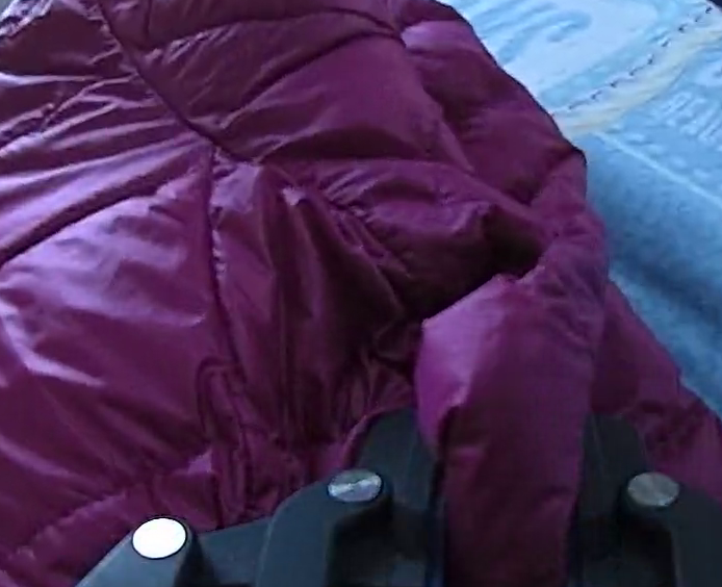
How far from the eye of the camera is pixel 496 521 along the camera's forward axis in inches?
3.15

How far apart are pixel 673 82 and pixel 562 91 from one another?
50mm

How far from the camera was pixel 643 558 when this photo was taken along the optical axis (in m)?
0.07

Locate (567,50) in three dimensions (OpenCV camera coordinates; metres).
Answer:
(0.099, -0.119, 0.283)

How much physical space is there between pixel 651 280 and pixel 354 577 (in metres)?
0.14

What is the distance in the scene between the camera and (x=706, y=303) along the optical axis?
0.17m

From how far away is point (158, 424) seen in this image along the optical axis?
0.12 meters

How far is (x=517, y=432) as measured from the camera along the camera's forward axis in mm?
82

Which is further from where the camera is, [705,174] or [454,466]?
[705,174]

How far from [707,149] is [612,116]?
4.5 centimetres

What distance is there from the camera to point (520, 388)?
3.37 inches

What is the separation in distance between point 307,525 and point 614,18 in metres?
0.31

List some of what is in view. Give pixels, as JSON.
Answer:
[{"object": "magenta quilted puffer jacket", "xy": [191, 227]}]

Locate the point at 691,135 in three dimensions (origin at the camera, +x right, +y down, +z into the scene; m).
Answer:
(0.125, -0.059, 0.213)

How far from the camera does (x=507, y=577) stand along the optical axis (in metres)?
0.08

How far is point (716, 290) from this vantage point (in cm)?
16.5
